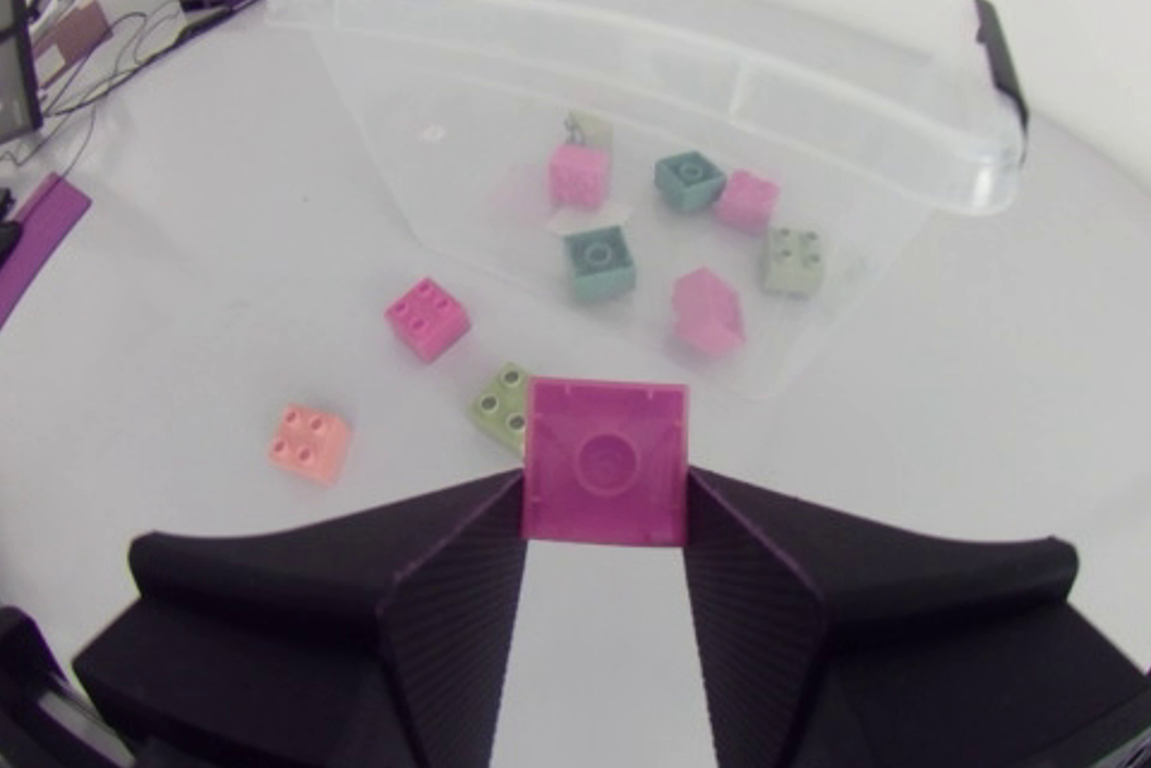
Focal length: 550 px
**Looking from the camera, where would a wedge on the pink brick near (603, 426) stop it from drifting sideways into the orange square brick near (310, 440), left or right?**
left

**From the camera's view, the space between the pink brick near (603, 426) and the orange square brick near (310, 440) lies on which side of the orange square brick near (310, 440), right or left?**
right

